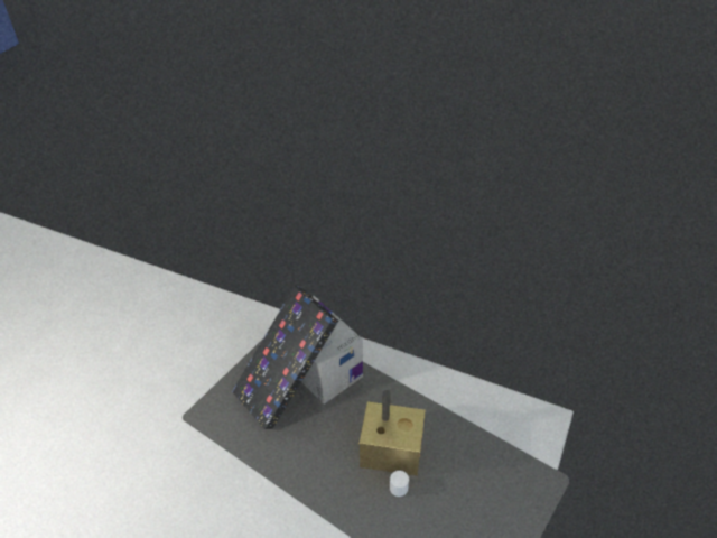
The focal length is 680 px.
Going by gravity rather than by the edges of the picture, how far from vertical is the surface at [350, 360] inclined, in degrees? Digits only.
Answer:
0
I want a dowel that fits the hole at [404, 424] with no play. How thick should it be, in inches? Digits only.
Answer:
1
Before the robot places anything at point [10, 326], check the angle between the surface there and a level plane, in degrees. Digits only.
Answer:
0
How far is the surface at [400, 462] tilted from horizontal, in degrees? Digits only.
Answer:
90
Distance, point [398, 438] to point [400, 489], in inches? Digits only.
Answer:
3
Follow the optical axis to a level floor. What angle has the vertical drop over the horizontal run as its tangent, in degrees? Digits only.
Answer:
44
